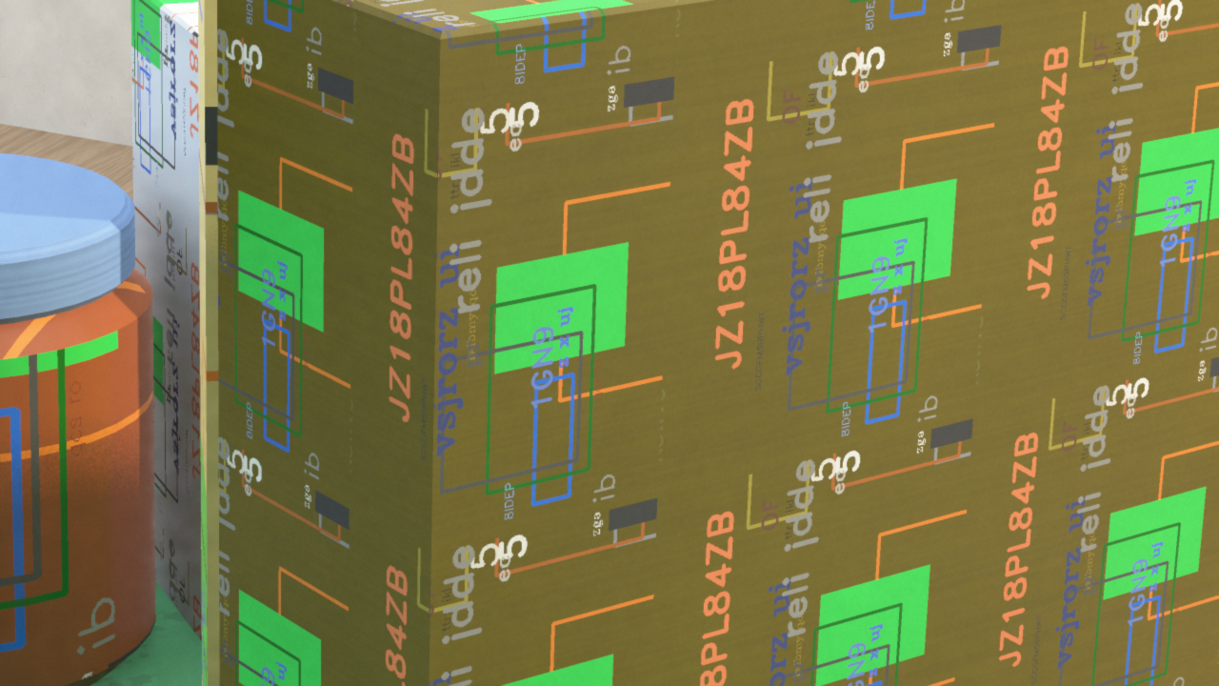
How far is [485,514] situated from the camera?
1.483ft

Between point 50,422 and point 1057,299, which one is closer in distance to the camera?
point 1057,299

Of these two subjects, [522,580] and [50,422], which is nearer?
[522,580]

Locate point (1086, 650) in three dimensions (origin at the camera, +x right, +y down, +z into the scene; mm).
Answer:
(75, 49, 537)

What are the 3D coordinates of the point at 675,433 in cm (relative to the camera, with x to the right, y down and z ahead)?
(0.9, 1.3, 46.9)

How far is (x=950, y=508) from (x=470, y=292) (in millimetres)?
102

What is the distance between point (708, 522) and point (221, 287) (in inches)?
3.01

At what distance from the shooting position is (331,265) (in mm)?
456

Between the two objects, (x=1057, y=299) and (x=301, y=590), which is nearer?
(x=301, y=590)

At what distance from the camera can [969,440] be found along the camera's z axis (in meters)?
0.51

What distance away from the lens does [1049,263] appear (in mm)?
507

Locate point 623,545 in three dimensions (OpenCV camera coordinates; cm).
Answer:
(0.2, 2.8, 46.9)

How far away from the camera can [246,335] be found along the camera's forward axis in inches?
18.77

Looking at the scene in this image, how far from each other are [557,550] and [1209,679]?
0.15m

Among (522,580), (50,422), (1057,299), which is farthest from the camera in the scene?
(50,422)

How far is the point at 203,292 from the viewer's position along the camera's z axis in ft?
1.95

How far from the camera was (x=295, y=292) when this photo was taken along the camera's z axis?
1.523 feet

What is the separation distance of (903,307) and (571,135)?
7.0 centimetres

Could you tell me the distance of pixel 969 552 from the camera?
51.3 cm

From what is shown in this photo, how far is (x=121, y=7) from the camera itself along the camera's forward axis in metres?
4.28

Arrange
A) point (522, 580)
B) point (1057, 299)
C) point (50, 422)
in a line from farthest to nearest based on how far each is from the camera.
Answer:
point (50, 422)
point (1057, 299)
point (522, 580)

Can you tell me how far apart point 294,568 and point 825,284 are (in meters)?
0.09

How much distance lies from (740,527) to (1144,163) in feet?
0.29
